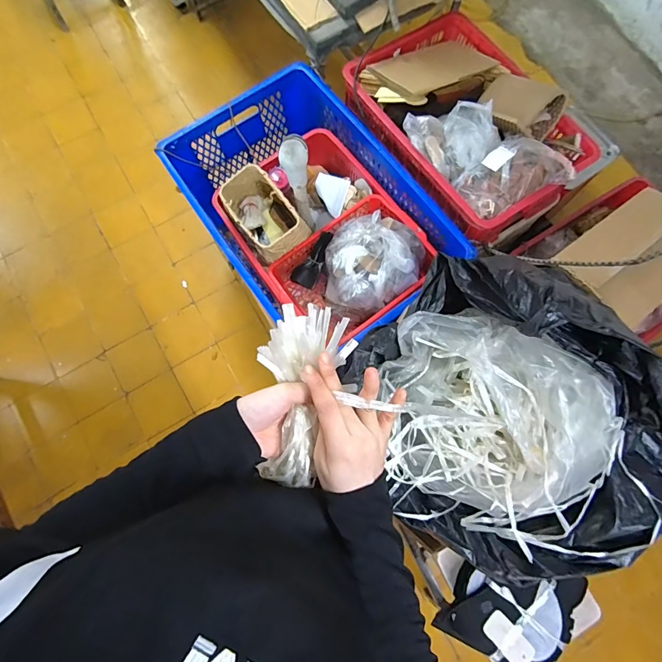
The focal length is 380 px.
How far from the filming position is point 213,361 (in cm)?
152.4

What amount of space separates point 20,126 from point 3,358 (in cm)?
101.1

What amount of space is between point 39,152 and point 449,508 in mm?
2037

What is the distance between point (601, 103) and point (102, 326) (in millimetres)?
2352

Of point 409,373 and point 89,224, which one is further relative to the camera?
point 89,224

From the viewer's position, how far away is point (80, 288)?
1.540 meters

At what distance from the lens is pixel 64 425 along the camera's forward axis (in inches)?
55.80

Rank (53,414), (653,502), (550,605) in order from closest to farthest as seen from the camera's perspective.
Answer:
(653,502), (550,605), (53,414)

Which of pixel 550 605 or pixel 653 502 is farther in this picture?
pixel 550 605

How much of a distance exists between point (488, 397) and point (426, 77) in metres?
0.886

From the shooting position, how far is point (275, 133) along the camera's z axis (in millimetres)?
1194

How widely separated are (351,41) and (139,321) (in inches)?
48.05

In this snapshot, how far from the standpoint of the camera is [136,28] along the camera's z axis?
181.4 cm

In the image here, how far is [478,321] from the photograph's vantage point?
68.5 cm

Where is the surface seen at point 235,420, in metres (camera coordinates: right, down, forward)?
(-0.090, 0.085, 0.361)

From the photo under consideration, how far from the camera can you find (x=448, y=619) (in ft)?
2.517

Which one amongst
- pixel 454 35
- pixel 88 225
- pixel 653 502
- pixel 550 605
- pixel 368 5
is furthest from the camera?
pixel 88 225

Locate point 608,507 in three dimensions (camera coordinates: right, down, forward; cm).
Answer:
(43.6, 27.9, 59.8)

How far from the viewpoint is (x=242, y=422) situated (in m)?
0.359

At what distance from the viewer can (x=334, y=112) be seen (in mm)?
1074

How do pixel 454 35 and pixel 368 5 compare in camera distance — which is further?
pixel 454 35

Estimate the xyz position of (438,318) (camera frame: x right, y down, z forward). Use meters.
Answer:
(0.192, -0.022, 0.679)

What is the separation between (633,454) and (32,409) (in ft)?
5.995
